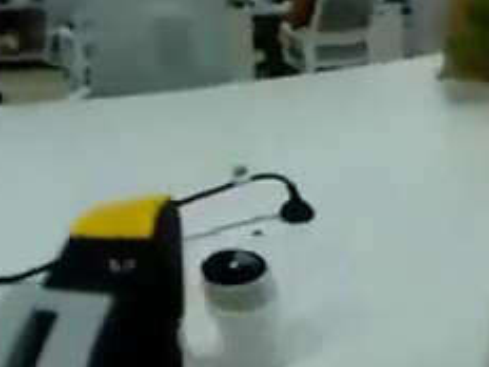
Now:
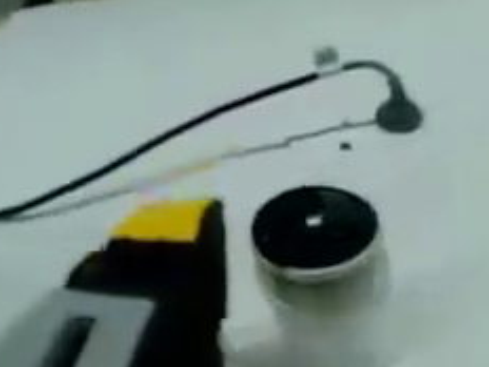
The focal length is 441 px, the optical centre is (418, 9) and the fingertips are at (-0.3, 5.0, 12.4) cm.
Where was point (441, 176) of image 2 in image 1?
[327, 252]
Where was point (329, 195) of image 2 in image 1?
[244, 253]
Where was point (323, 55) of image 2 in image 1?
[238, 170]
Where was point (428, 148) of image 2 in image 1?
[319, 234]
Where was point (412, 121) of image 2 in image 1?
[306, 215]
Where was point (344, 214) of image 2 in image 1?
[252, 261]
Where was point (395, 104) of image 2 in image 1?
[293, 204]
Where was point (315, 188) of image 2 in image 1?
[234, 251]
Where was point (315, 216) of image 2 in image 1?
[234, 262]
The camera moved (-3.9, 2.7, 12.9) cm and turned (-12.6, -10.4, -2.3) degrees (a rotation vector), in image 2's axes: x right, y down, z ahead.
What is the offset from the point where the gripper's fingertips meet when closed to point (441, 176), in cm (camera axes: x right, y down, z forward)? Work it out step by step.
Match in image 1: (327, 252)
Lens distortion: too large to triangulate
Estimated depth ≈ 28.6 cm
Right of the camera ≈ 1.6 cm
Down from the camera ≈ 11.4 cm
From the fingertips = (right, down, depth) - fingertips = (1.6, 11.4, 28.6) - (-0.3, 5.0, 12.4) = (1.9, 6.4, 16.2) cm
Between the fingers? no
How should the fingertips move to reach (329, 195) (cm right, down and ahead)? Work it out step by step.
Match in image 1: (244, 253)
Lens distortion: too large to triangulate
Estimated depth ≈ 14.2 cm
Right of the camera ≈ -3.1 cm
Down from the camera ≈ 6.5 cm
From the fingertips = (right, down, depth) - fingertips = (-3.1, 6.5, 14.2) - (-0.3, 5.0, 12.4) = (-2.8, 1.5, 1.8) cm
Between the fingers? no
